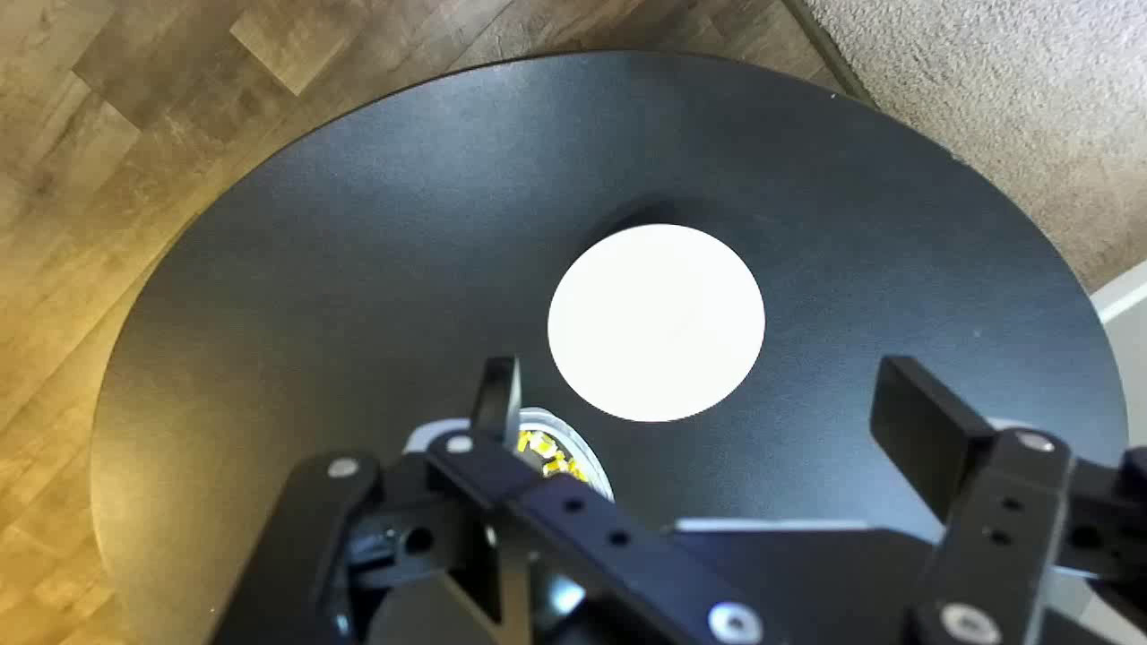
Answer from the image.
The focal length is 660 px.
9 in of clearance, enough for the white bowl at x=657, y=322? Answer: yes
how far away is the candy at x=544, y=444 from the white bowl at x=657, y=322
Give it in inches. Roughly is fine. Just the number. Answer: 6
